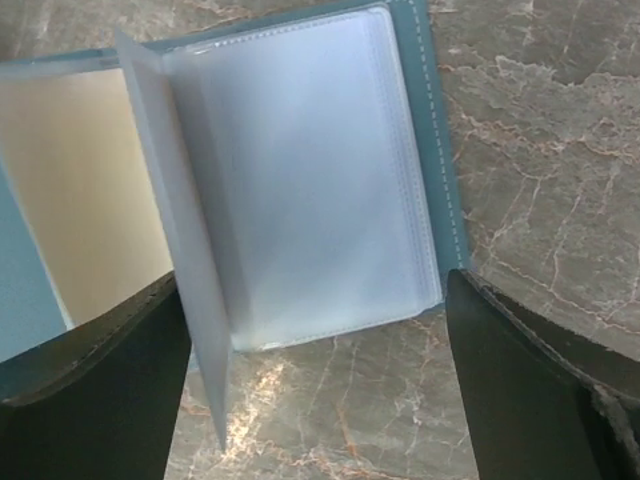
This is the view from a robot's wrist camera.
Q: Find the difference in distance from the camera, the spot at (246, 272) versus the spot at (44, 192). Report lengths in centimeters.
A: 2.4 cm
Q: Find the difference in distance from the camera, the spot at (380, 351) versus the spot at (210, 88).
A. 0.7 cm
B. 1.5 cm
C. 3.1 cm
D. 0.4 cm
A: C. 3.1 cm
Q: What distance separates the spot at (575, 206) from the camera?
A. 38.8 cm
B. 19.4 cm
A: B. 19.4 cm
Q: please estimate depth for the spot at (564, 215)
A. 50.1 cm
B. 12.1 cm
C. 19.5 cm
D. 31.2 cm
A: C. 19.5 cm
